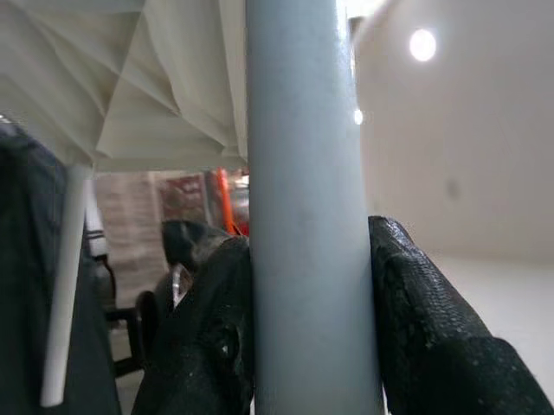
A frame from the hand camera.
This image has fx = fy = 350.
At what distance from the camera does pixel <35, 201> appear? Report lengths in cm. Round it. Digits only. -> 54
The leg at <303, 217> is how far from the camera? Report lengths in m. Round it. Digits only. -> 0.07
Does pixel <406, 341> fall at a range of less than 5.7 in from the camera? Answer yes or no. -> Yes.
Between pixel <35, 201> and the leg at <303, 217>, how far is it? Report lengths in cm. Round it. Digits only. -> 61
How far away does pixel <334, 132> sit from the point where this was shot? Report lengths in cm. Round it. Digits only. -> 8
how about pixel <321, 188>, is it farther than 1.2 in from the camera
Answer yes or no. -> Yes.
